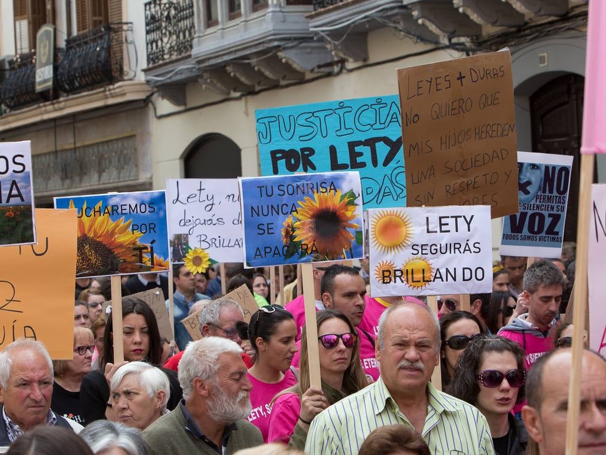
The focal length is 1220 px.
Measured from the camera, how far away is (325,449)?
4.49m

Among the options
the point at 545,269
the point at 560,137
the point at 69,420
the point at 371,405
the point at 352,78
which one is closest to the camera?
the point at 371,405

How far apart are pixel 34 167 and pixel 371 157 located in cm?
2150

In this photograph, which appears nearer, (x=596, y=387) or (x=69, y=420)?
(x=596, y=387)

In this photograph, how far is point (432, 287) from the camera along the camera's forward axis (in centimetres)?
654

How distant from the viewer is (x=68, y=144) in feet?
87.1

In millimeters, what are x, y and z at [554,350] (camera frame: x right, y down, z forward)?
(709, 346, 3448)

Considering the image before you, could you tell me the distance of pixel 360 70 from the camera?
1748 centimetres

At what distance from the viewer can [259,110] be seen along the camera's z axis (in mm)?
8668

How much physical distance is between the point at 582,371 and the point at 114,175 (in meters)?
22.1

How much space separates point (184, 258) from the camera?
36.9 feet

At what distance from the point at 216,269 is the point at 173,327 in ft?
17.4

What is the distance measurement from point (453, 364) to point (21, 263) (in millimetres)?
2306

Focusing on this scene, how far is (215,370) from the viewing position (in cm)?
504

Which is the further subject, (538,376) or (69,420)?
(69,420)

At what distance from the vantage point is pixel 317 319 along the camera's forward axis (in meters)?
6.01

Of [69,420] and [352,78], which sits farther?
[352,78]

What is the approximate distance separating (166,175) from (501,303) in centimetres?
1504

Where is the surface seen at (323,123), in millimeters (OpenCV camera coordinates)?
(144, -717, 8449)

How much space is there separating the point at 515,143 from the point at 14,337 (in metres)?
3.32

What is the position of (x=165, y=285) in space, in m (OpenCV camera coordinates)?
(-1.51, 0.63, 13.39)

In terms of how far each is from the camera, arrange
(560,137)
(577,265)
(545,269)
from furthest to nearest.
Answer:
(560,137)
(545,269)
(577,265)

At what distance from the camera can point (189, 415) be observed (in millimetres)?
4997
